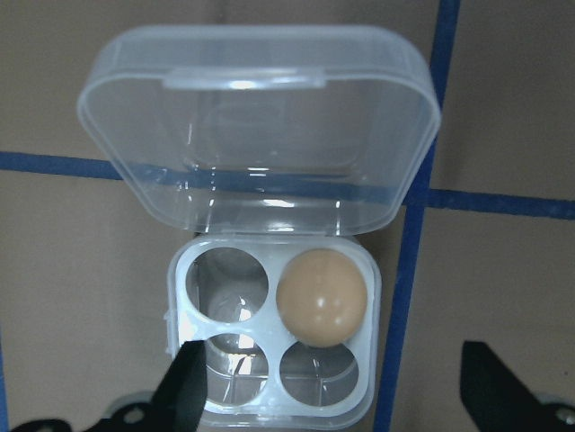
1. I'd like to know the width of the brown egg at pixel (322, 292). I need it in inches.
About 1.6 in.
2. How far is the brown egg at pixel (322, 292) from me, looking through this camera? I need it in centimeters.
About 18.1 cm.
